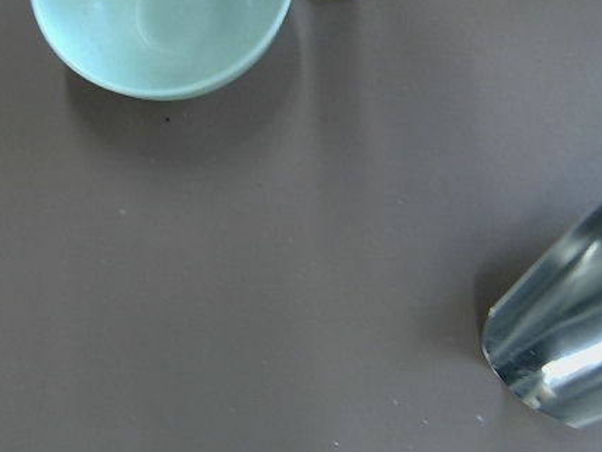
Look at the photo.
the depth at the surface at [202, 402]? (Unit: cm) I'd estimate 35.0 centimeters.
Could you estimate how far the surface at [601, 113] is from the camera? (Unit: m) About 0.354 meters from the camera.
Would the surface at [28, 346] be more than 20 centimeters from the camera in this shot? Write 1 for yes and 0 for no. 1
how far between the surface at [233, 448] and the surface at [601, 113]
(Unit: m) Estimated: 0.266 meters.
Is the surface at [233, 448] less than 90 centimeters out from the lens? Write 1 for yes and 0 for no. 1
